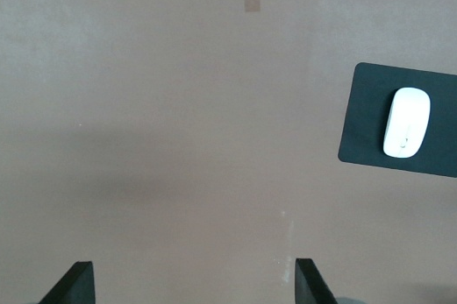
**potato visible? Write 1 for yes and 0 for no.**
0

